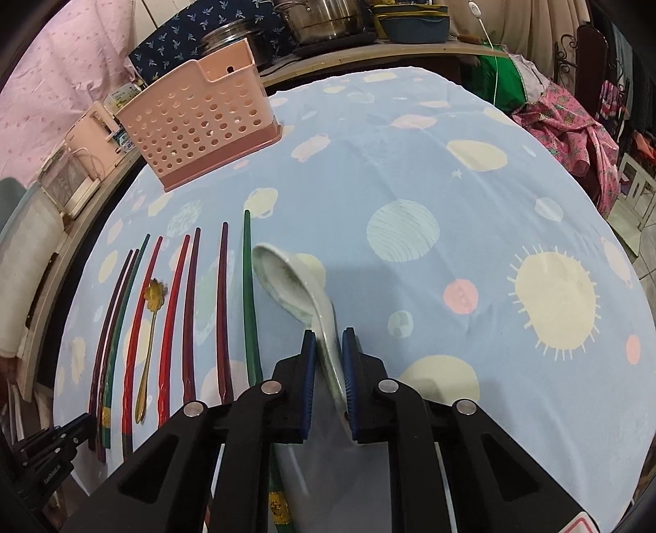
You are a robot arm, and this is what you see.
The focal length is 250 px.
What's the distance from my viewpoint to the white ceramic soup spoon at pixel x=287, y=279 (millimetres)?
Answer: 151mm
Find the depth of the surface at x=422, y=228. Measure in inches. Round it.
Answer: 6in
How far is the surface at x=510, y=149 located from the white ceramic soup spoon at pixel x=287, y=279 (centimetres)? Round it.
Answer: 23cm
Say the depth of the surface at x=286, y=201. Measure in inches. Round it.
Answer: 8in
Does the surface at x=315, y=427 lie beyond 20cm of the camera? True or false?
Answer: false
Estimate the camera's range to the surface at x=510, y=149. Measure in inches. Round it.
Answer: 7in
